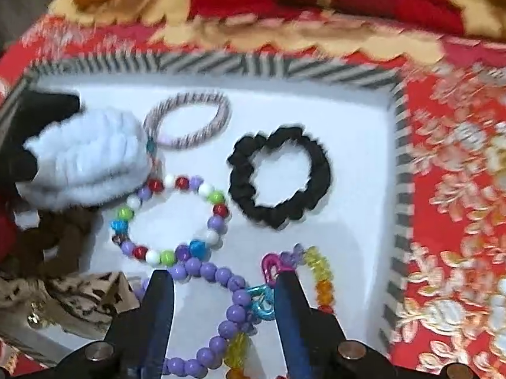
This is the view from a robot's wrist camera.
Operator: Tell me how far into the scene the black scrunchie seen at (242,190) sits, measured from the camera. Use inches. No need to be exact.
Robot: 9 inches
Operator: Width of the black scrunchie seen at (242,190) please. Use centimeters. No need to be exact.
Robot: 6 centimeters
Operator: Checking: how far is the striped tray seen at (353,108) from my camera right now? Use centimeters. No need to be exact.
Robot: 24 centimeters
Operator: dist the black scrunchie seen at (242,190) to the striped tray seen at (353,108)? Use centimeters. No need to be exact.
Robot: 10 centimeters
